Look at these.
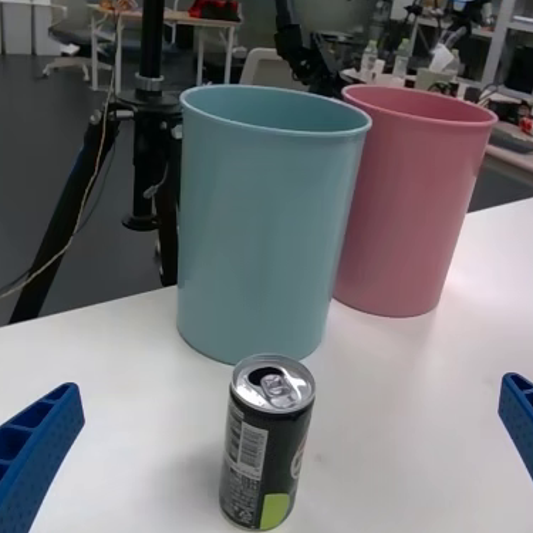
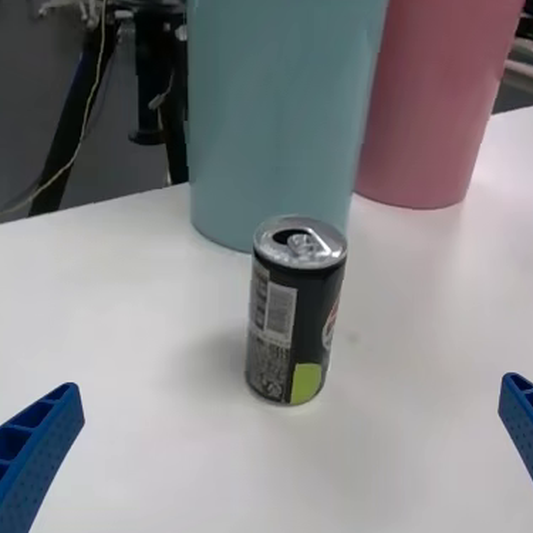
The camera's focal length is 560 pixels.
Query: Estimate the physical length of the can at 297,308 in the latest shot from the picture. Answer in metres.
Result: About 0.113 m.
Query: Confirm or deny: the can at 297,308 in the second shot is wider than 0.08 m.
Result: no
